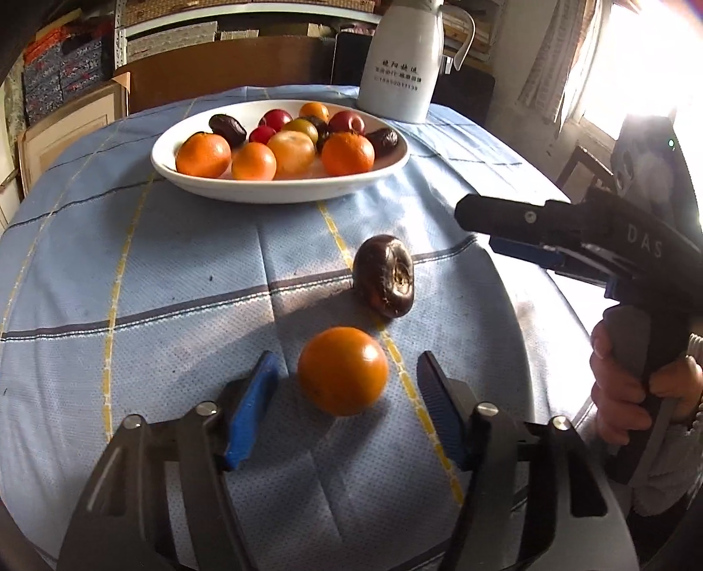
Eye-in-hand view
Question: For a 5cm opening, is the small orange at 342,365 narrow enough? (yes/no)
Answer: yes

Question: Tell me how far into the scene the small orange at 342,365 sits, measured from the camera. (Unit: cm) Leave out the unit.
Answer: 9.6

